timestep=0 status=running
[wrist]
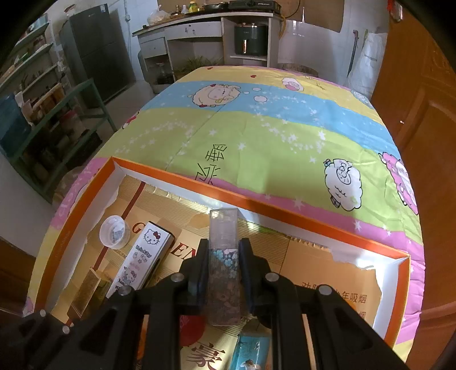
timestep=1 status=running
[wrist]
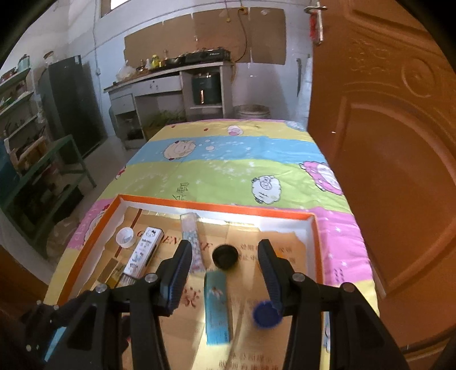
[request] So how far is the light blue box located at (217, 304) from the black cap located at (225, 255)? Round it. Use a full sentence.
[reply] Going straight from the light blue box located at (217, 304) to the black cap located at (225, 255) covers 6 cm.
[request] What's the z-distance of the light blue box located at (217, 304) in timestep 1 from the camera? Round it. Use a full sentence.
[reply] Measured from the camera, the light blue box located at (217, 304) in timestep 1 is 15 cm away.
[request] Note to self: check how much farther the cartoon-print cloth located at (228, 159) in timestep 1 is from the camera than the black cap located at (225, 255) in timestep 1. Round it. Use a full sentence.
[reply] The cartoon-print cloth located at (228, 159) in timestep 1 sits deeper in the scene than the black cap located at (225, 255) in timestep 1, by 17 cm.
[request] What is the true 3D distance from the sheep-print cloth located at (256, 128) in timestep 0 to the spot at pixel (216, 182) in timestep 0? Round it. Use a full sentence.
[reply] The straight-line distance between the sheep-print cloth located at (256, 128) in timestep 0 and the spot at pixel (216, 182) in timestep 0 is 10 cm.
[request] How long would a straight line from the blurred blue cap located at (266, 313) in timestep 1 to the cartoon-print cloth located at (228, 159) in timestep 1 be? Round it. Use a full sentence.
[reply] Between the blurred blue cap located at (266, 313) in timestep 1 and the cartoon-print cloth located at (228, 159) in timestep 1, the distance is 30 cm.
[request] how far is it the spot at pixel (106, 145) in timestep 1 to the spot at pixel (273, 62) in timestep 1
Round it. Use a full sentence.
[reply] The distance from the spot at pixel (106, 145) in timestep 1 to the spot at pixel (273, 62) in timestep 1 is 229 cm.
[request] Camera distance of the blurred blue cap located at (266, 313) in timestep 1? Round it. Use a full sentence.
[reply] Looking through the camera, the blurred blue cap located at (266, 313) in timestep 1 is about 14 cm away.
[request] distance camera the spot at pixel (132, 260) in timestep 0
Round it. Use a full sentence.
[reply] The spot at pixel (132, 260) in timestep 0 appears at a camera distance of 12 cm.
